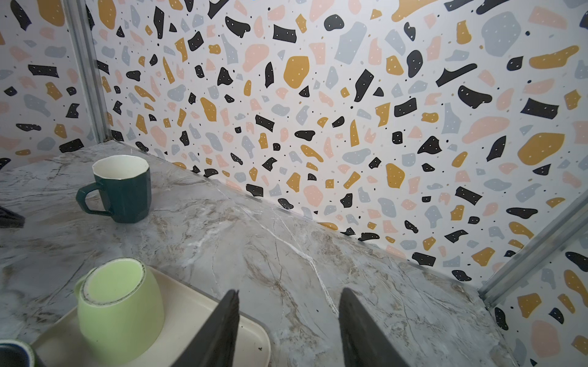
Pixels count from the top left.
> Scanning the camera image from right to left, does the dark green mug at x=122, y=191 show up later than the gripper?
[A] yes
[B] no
[A] yes
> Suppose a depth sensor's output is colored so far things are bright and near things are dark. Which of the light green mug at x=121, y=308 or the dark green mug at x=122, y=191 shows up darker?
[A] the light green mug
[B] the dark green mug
[A] the light green mug
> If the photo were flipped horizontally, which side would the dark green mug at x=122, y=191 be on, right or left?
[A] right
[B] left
[A] right
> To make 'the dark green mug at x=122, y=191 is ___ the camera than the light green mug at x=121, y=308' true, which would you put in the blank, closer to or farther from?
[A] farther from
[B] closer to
[A] farther from
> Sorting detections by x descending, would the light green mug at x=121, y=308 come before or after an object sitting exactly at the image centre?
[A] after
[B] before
[A] after
